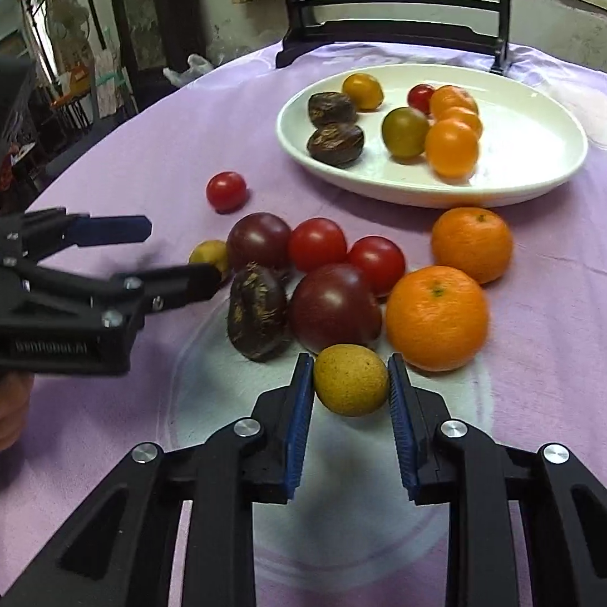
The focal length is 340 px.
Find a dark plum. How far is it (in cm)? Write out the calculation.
Location: (336, 307)
Edges: (289, 313), (377, 301)
Size in the image = √((377 - 289)² + (313 - 301)²) = 89 px
Physical size ≈ 3.7 cm
Distance from the camera = focal length · physical size / size in the image = 340 · 3.7 / 89 = 14.1 cm
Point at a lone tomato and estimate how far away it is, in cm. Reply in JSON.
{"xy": [226, 191], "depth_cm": 22.5}
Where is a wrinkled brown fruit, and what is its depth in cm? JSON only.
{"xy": [258, 313], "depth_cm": 13.9}
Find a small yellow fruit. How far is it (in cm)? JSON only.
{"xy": [351, 380], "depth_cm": 10.7}
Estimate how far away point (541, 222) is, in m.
0.200
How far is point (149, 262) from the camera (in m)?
0.212
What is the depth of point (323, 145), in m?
0.226
